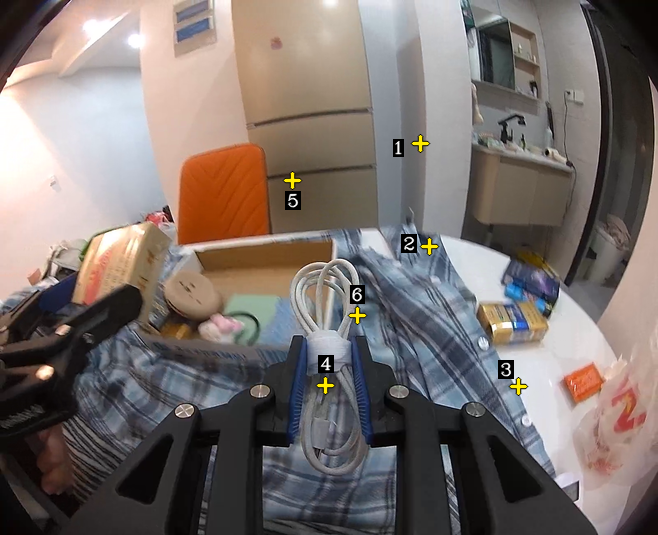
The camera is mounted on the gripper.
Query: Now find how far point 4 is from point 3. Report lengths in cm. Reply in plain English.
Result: Point 3 and point 4 sit about 21.3 cm from each other.
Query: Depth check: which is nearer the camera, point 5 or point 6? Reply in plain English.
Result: Comparing point 5 with point 6, the nearer to the camera is point 6.
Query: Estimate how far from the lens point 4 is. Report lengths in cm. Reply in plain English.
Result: Point 4 appears at a camera distance of 11.3 cm.
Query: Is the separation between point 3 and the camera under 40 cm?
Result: yes
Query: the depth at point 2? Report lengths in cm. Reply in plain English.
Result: The distance between the lens and point 2 is 35.8 cm.
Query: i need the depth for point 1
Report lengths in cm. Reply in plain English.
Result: From the viewpoint of this photo, point 1 is 103.1 cm away.
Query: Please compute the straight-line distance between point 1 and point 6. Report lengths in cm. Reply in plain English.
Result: A straight line from point 1 to point 6 would be 109.6 cm long.
